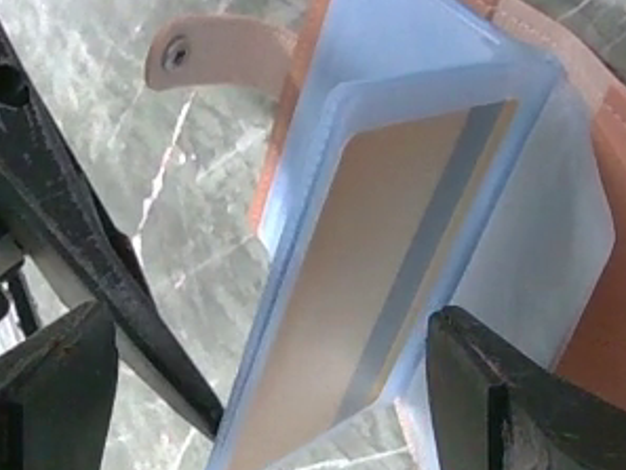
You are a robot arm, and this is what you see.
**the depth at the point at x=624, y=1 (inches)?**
6.2

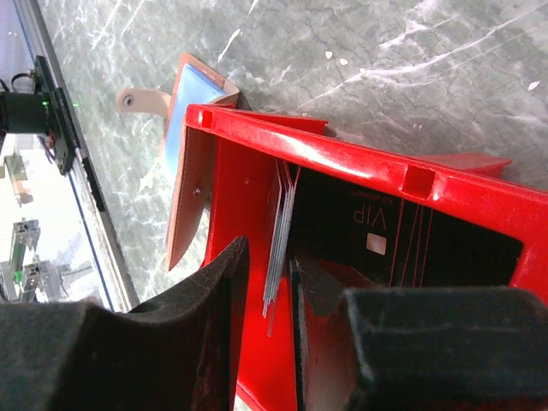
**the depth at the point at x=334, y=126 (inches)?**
7.4

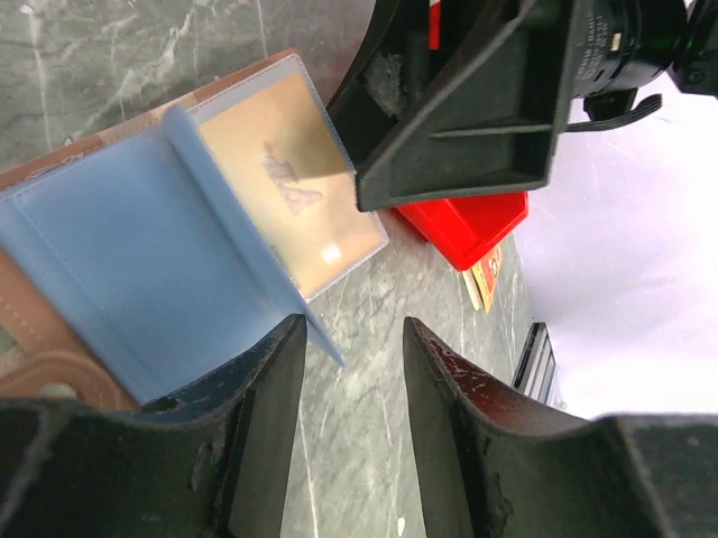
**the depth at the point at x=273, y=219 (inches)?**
7.3

